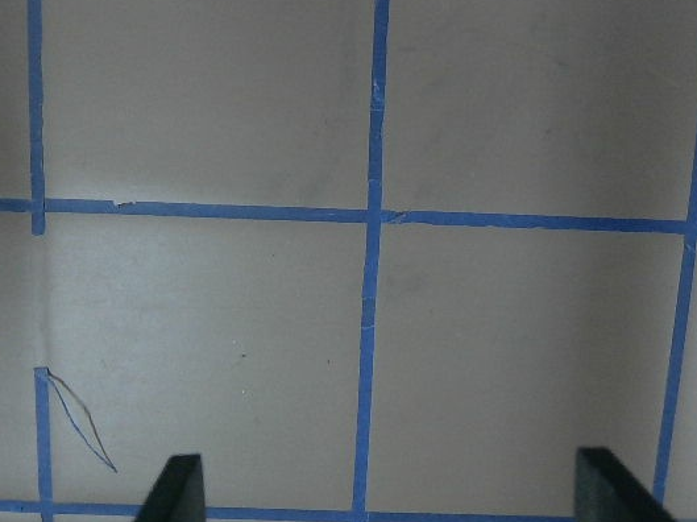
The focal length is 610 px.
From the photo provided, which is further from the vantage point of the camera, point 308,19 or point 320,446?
point 320,446

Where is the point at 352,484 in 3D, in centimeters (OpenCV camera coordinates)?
(0.3, 17.6, 48.8)

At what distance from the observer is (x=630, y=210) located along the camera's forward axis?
1.496ft

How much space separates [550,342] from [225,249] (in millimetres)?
255

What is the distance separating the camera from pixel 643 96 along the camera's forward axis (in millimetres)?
442

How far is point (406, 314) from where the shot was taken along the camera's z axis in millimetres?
466

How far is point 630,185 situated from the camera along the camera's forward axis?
0.453 m

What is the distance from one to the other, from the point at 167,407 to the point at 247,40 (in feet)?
0.922

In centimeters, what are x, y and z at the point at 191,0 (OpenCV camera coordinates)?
(-11.0, -18.2, 42.3)

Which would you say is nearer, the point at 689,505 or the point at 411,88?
the point at 411,88

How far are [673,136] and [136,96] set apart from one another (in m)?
0.390

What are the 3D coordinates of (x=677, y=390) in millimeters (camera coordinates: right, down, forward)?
(255, 101, 481)

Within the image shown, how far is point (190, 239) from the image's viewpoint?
0.452 metres

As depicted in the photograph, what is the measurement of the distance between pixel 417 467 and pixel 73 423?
0.883 feet

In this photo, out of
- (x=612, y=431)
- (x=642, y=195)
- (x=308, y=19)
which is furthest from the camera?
(x=612, y=431)

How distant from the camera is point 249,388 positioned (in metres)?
0.472

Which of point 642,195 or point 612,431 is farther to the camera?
point 612,431

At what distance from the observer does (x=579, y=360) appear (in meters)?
0.475

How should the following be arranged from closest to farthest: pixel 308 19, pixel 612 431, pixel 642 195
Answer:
pixel 308 19 → pixel 642 195 → pixel 612 431

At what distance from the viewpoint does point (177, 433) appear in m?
0.477

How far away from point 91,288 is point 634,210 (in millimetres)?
408

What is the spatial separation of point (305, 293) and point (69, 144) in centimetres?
20.2

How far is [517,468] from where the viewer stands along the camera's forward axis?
48.9 cm
